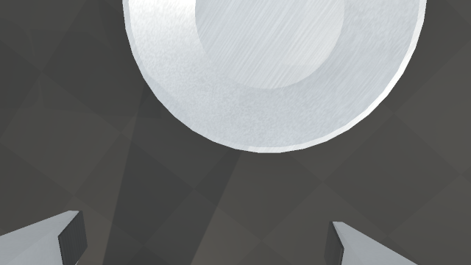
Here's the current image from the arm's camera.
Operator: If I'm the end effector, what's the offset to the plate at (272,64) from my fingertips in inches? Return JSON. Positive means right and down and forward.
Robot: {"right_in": 1.2, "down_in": -1.9, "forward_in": 3.5}
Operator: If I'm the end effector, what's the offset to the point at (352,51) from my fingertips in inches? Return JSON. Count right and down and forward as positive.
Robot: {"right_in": 2.8, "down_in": -2.2, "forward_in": 3.2}
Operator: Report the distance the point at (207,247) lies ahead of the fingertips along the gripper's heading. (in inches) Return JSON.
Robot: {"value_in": 3.5}
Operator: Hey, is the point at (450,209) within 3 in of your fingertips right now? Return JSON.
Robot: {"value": false}
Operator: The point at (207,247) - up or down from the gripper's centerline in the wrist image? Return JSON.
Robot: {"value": "down"}
